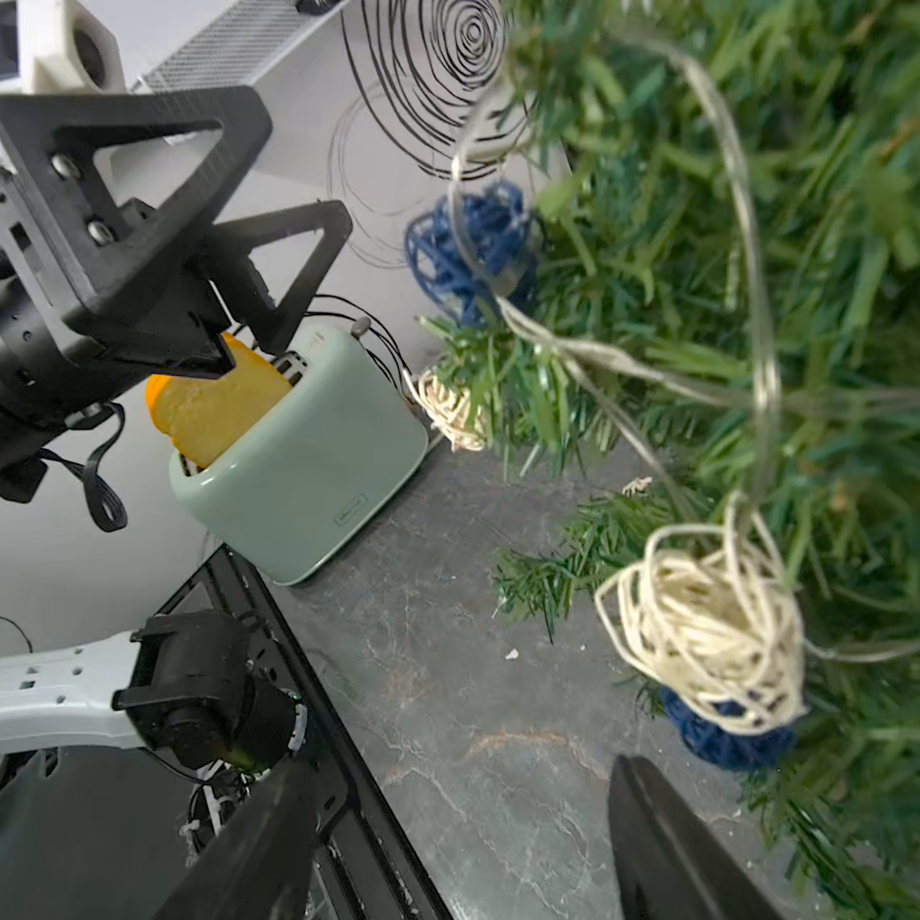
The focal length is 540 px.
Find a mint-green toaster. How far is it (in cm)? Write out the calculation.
Position in the image: (308, 475)
Edges: (219, 538), (381, 374)
Apparent size = sqrt((381 - 219)^2 + (538 - 374)^2) = 231 px
Actual size: about 21.6 cm
Distance = focal length * actual size / apparent size = 540 * 21.6 / 231 = 50.5 cm
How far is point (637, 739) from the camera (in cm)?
34.1
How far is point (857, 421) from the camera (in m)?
0.076
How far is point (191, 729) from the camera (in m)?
0.369
